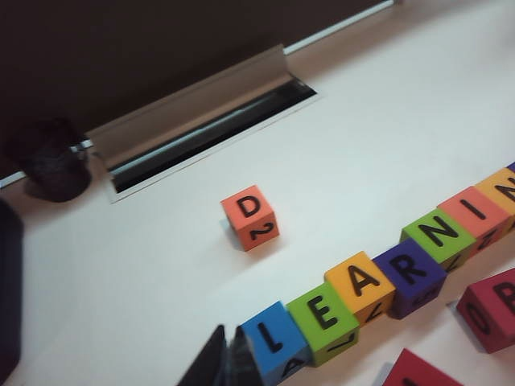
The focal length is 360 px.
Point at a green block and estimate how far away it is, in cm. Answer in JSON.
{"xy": [330, 327], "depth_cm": 33.4}
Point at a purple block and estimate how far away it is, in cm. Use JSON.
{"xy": [417, 277], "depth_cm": 35.1}
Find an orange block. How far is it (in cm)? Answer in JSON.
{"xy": [249, 212], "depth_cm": 43.3}
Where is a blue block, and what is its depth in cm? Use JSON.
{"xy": [282, 351], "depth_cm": 32.7}
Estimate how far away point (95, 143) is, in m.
0.59
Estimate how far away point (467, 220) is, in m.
0.38
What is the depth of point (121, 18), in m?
0.52
